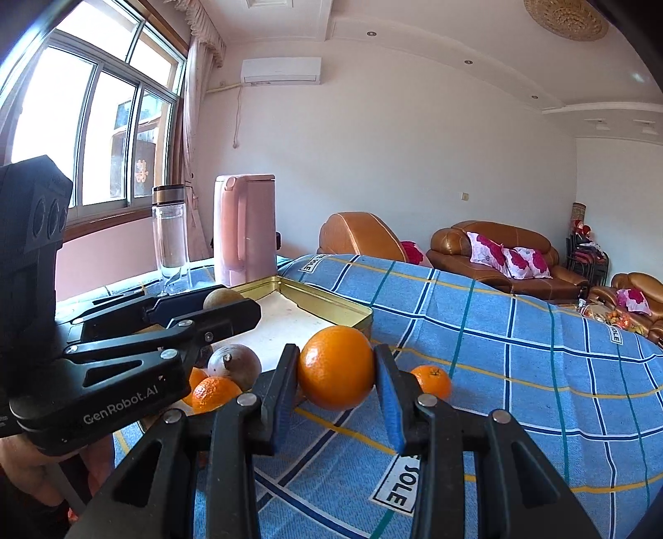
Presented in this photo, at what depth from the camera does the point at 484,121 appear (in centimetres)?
218.4

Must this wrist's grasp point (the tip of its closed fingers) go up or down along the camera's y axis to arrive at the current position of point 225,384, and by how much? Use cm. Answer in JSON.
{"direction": "down", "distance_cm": 4.1}

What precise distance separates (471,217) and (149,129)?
337.8 cm

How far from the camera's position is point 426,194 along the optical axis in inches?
97.16

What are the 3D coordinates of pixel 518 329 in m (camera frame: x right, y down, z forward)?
(0.273, 0.065, 0.303)

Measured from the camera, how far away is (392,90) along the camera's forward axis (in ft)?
6.69

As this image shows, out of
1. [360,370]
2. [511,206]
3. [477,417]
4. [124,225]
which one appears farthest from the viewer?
[511,206]

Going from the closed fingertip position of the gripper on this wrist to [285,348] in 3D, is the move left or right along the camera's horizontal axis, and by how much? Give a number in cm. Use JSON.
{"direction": "left", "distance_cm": 2.3}

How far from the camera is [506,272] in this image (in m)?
1.99

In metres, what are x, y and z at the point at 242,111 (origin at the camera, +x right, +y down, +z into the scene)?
(-0.919, -1.741, 1.989)

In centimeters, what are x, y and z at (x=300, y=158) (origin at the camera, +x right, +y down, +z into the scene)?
(-33.4, -123.6, 225.1)

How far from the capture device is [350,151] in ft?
7.42

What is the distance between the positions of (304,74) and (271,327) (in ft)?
8.27

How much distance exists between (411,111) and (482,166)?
1057 millimetres

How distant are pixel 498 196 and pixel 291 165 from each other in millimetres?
2433

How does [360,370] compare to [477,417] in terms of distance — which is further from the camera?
[360,370]

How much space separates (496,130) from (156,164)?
368.2cm

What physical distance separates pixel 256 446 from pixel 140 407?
0.04m

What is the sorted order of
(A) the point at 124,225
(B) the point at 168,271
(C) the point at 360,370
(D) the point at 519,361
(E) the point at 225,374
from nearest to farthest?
(C) the point at 360,370
(E) the point at 225,374
(D) the point at 519,361
(B) the point at 168,271
(A) the point at 124,225

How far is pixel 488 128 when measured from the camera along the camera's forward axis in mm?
2217

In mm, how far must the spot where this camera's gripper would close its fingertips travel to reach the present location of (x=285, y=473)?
112

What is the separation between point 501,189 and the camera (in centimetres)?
248.3

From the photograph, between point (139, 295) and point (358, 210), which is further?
point (358, 210)

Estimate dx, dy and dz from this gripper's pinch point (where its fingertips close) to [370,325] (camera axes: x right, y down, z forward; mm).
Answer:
(43, 12, 174)

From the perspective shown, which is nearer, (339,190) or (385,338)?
(385,338)

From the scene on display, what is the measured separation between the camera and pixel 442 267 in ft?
7.28

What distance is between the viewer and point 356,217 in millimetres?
1501
